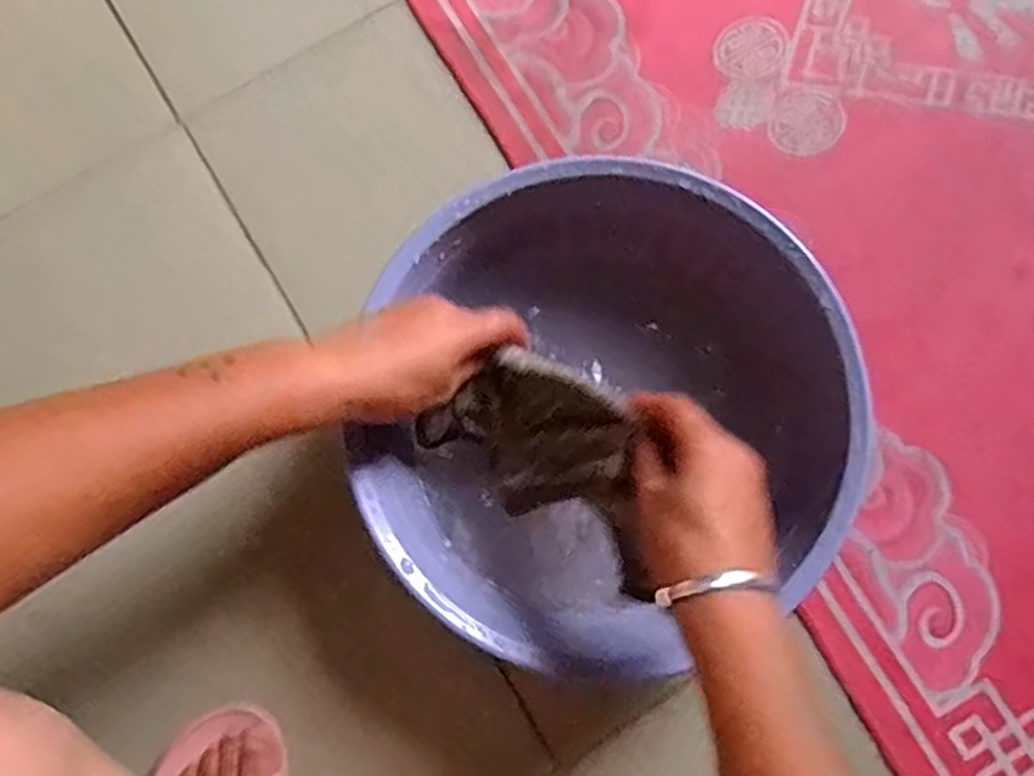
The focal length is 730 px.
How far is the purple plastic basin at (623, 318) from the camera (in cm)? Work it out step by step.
Opposite edges: (343, 432), (874, 432)
Actual size ~ 37.2 cm
Size in the image = 874 - 343 = 531 px
Distance from the camera = focal length * actual size / size in the image = 730 * 37.2 / 531 = 51.1 cm
